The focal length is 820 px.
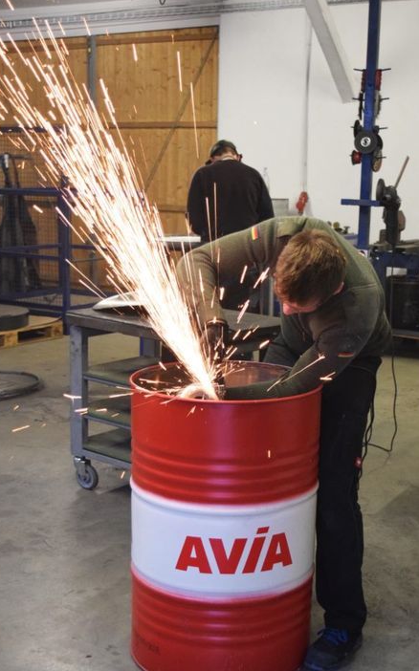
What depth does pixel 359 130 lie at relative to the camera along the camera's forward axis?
646cm

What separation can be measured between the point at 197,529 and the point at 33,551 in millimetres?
1218

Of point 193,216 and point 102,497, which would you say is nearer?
point 102,497

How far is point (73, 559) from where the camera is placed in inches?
119

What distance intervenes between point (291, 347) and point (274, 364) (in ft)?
0.34

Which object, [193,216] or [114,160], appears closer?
[193,216]

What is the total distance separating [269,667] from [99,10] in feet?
28.9

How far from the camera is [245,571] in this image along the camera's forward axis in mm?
2131

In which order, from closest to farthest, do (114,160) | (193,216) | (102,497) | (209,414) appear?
(209,414)
(102,497)
(193,216)
(114,160)

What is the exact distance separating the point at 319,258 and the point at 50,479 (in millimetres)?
2232

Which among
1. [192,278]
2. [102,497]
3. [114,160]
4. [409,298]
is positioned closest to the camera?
[192,278]

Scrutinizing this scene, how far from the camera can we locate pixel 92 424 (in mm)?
4762

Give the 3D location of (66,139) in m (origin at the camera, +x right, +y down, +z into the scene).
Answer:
(-1.39, -1.92, 8.05)

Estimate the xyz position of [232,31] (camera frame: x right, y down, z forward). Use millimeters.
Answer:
(248, -3226, 8752)

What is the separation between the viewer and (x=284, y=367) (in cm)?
251

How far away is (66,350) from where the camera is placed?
677 centimetres

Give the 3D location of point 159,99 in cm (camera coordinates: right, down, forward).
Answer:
(-58, -271, 949)

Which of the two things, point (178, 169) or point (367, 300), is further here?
point (178, 169)

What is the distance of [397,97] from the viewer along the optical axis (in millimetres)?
7777

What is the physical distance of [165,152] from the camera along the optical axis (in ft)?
31.2

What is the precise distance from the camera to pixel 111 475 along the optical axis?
3931 millimetres

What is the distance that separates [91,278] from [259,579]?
8030mm

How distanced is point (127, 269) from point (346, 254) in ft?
3.55
